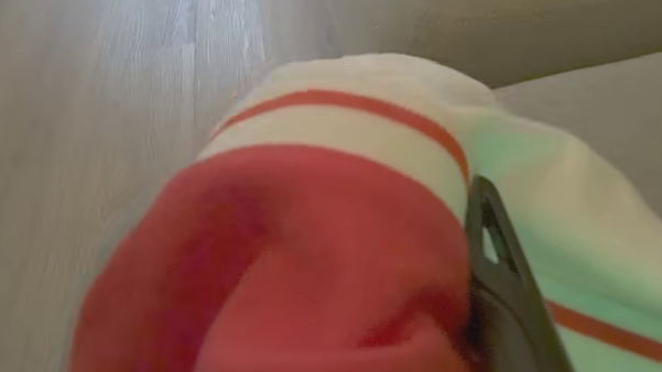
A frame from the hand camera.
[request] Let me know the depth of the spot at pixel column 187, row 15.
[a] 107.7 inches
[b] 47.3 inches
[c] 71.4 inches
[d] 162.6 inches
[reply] [b] 47.3 inches
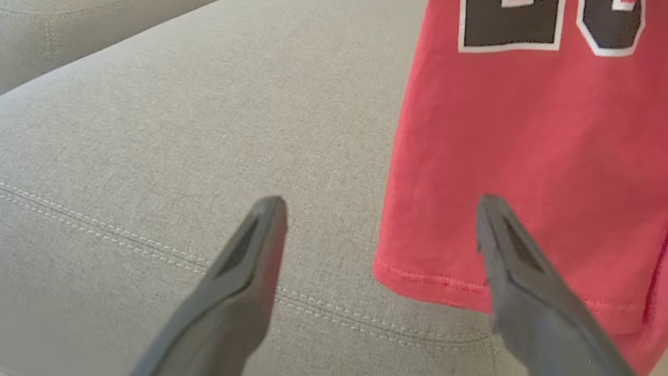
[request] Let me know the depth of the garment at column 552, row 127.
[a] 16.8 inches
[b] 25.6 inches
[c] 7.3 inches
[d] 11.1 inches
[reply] [c] 7.3 inches
